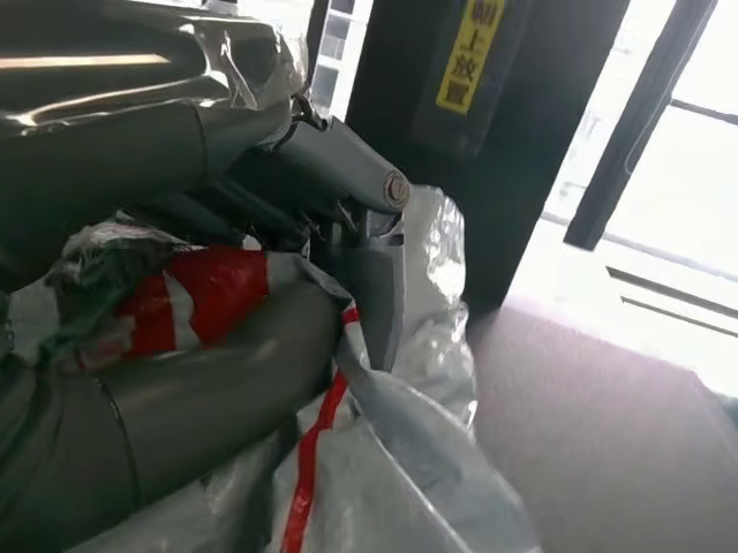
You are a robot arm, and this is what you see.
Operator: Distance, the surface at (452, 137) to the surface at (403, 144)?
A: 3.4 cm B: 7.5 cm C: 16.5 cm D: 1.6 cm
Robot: A
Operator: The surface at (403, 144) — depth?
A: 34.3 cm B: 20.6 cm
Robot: A
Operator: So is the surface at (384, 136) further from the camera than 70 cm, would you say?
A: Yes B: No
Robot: B
